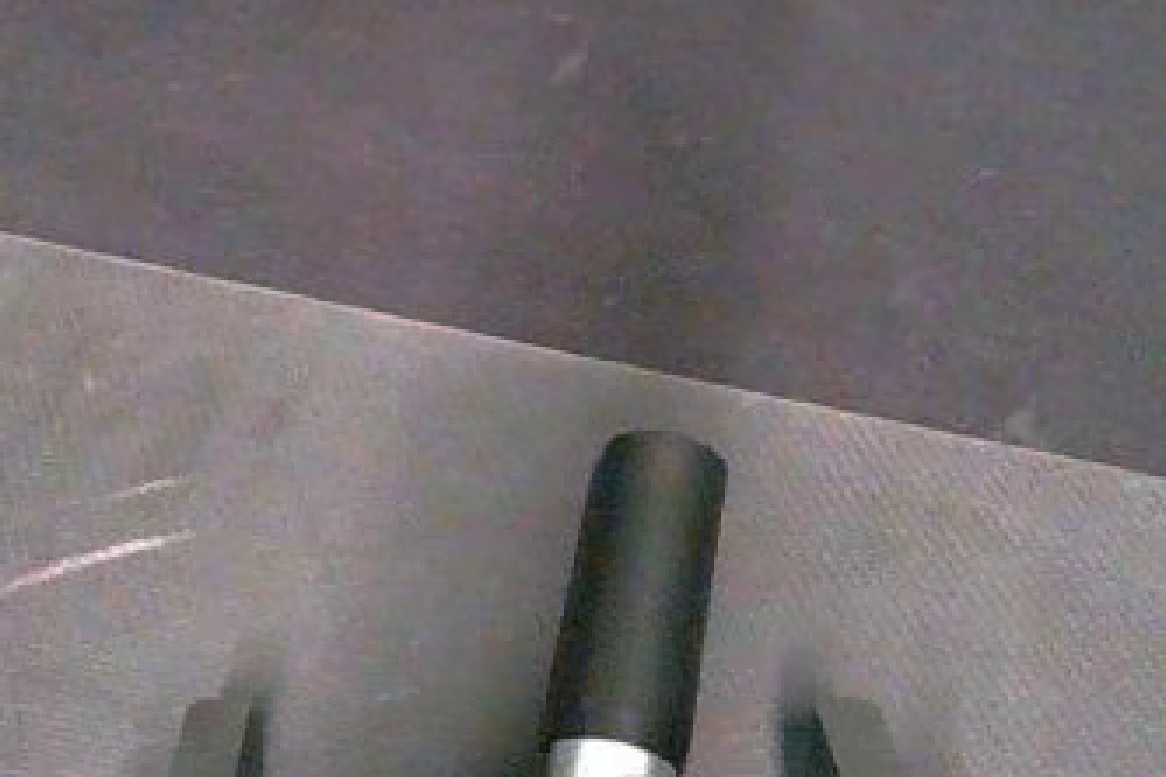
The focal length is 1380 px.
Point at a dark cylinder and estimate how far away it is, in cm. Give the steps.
Position in the image: (628, 652)
Endpoints: (572, 585), (707, 606)
Apparent size = √((707 − 572)² + (606 − 585)²) = 137 px
Real size ≈ 1.9 cm
Depth = focal length × real size / apparent size = 1380 × 1.9 / 137 = 19.1 cm
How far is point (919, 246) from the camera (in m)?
0.242
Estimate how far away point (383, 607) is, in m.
0.202
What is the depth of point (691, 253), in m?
0.240
